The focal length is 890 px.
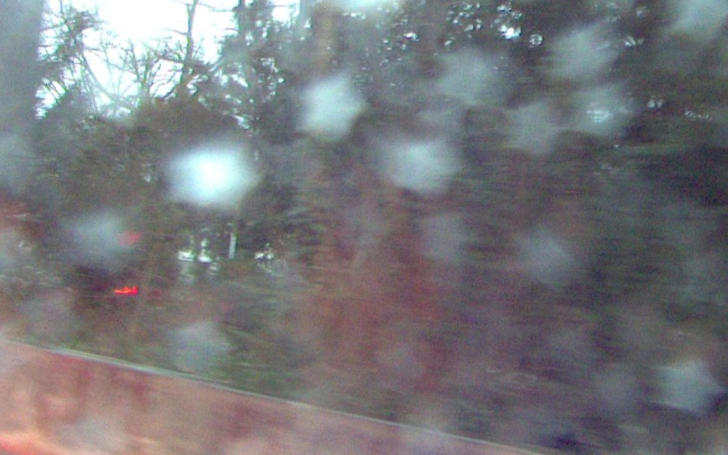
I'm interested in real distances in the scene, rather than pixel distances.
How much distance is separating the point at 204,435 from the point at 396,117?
614 centimetres

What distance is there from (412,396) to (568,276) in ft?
4.93

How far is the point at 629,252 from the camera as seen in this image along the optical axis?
240 inches

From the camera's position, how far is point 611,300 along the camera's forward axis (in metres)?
6.03

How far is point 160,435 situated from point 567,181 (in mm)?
3455

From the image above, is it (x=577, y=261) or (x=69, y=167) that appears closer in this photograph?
(x=577, y=261)

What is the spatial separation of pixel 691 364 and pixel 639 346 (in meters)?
0.40

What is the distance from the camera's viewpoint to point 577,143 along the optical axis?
693cm

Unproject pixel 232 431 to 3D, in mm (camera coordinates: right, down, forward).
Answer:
(-790, 1196, 5395)

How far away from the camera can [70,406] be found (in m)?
6.37

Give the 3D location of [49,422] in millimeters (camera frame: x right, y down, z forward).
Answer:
(-2218, 1340, 6408)

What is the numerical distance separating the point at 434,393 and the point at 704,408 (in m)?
1.93

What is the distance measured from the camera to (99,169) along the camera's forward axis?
15205 mm

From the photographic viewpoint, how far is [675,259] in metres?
5.93

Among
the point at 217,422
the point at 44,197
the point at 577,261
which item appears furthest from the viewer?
the point at 44,197

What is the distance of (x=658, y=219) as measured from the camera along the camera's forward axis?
6536mm

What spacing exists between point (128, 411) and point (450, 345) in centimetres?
225

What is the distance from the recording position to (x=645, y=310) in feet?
19.6

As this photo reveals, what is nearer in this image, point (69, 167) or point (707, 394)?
point (707, 394)

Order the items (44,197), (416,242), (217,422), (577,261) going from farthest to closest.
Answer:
1. (44,197)
2. (416,242)
3. (577,261)
4. (217,422)

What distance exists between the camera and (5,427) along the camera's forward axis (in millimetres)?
6737

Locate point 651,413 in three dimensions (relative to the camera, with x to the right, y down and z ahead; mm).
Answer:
(2024, 1249, 6034)

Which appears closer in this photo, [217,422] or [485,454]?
[217,422]
